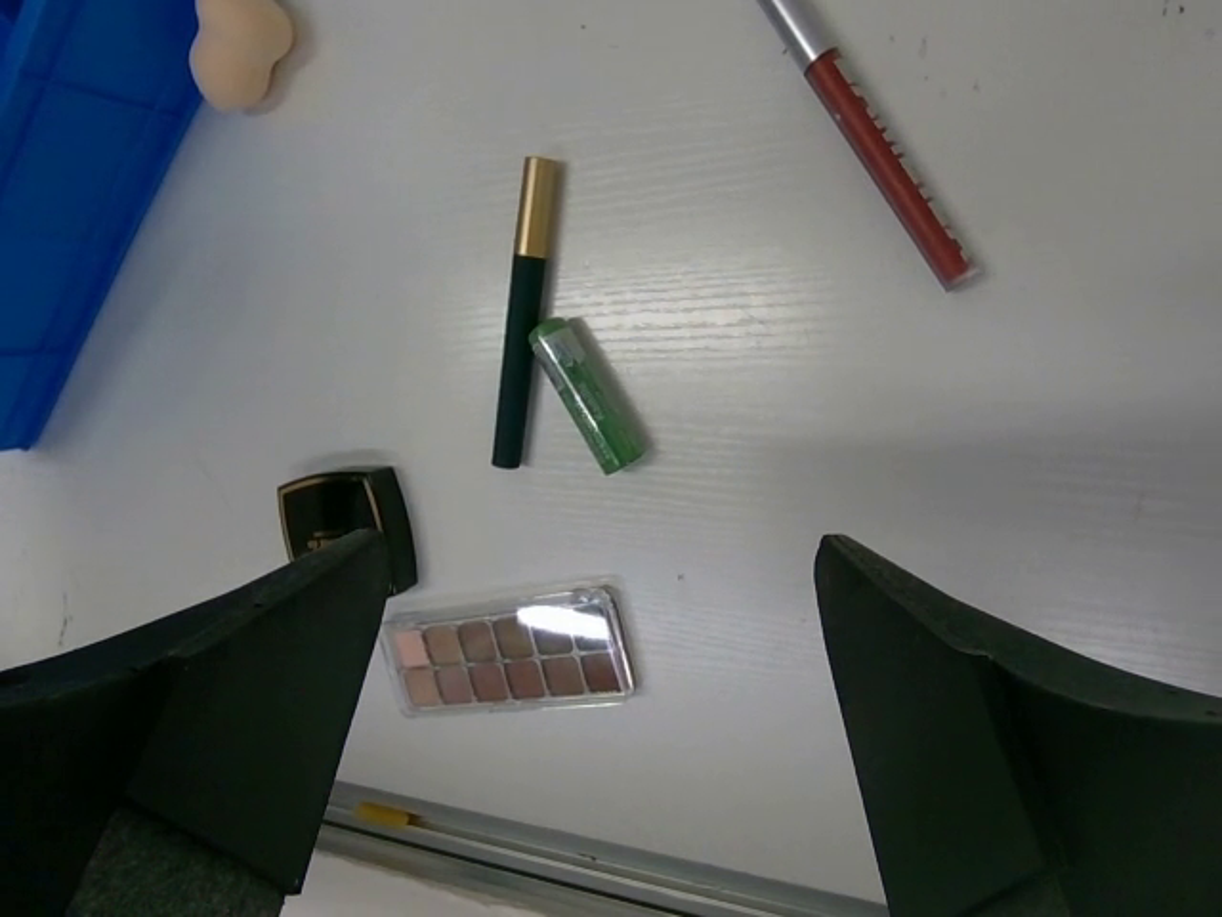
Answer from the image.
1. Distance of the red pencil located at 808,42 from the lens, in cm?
roughly 25.7 cm
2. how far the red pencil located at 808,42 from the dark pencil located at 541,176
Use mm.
roughly 112 mm
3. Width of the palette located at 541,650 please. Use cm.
roughly 5.1 cm
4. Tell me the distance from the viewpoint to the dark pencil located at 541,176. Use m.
roughly 0.303 m
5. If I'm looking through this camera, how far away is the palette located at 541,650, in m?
roughly 0.346 m
